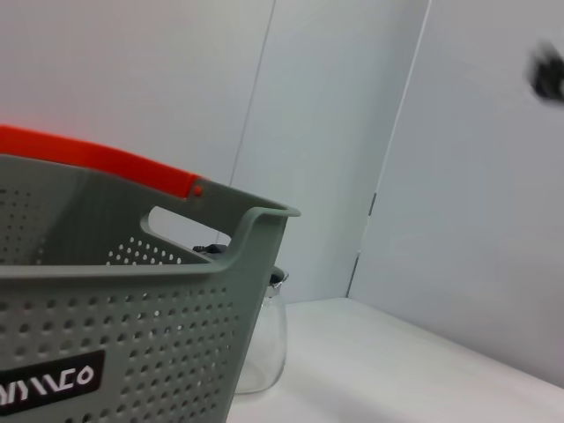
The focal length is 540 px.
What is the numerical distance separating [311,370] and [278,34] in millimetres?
411

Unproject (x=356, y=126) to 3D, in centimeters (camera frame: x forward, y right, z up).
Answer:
(87.4, 13.0, 14.4)

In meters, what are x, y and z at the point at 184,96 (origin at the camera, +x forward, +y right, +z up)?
(0.588, -0.101, 0.130)

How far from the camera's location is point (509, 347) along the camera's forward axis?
865 millimetres

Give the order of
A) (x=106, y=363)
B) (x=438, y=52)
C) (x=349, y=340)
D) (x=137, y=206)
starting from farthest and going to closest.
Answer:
(x=438, y=52), (x=349, y=340), (x=137, y=206), (x=106, y=363)

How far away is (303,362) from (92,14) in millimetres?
434

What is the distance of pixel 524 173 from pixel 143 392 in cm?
74.8

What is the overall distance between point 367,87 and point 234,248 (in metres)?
0.622

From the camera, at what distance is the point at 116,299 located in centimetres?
26.0

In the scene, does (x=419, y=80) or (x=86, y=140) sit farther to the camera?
(x=419, y=80)

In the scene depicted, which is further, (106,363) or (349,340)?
(349,340)

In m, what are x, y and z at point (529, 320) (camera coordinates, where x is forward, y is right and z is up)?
(0.850, 0.396, -0.166)

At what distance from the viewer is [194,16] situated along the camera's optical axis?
0.570 meters

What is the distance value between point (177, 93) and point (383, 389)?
16.01 inches

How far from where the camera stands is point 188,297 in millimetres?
302

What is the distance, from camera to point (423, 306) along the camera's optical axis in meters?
0.940

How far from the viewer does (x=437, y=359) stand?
2.590 feet

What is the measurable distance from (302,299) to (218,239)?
255 mm

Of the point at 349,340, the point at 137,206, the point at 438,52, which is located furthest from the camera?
the point at 438,52

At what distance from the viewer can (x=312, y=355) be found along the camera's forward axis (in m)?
0.671

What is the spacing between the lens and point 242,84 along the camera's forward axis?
2.135ft

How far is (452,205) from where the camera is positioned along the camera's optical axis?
0.916 meters

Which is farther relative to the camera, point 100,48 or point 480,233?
point 480,233
